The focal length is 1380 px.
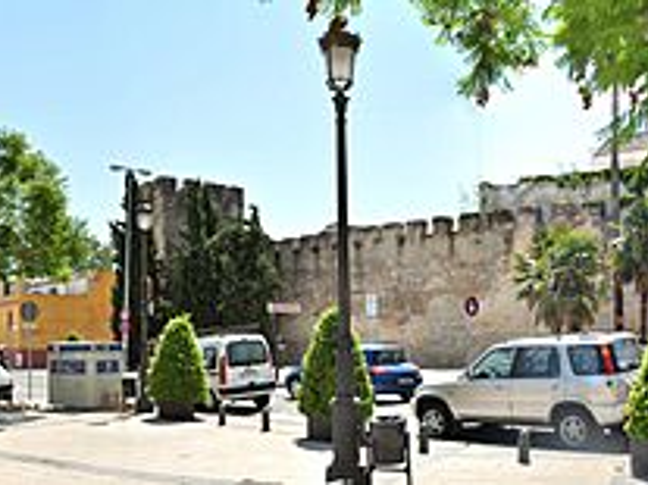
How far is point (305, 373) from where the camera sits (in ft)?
56.2

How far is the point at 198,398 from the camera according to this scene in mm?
22164

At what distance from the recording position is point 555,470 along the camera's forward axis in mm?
12894

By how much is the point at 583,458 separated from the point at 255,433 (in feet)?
19.7

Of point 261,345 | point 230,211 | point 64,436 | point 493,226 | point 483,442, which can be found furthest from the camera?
point 230,211

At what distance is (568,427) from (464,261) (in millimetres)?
28329

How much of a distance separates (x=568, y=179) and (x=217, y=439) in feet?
90.1

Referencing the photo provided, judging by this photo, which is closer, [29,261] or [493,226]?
[29,261]

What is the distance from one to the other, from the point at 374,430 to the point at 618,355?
4523mm

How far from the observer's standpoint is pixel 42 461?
52.7 ft

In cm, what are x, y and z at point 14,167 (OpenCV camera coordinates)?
(-600, -147, 2811)

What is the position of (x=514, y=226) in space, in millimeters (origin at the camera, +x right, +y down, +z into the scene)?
(5853, -482, 42095)

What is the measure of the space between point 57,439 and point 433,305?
26.3 m

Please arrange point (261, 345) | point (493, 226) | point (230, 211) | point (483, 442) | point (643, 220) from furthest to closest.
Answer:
point (230, 211) → point (493, 226) → point (643, 220) → point (261, 345) → point (483, 442)

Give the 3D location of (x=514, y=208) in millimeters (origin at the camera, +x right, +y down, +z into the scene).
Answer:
(6236, -1130, 44850)

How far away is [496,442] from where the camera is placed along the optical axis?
16.4 metres

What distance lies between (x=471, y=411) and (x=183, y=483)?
15.4ft

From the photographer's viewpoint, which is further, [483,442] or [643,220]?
[643,220]

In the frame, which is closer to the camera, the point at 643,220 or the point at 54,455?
the point at 54,455

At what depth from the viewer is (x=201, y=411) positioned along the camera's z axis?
24279 mm

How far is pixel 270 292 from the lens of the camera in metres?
50.1

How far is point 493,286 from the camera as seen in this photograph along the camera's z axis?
42.5 meters

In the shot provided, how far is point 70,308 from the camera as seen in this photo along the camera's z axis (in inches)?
2547
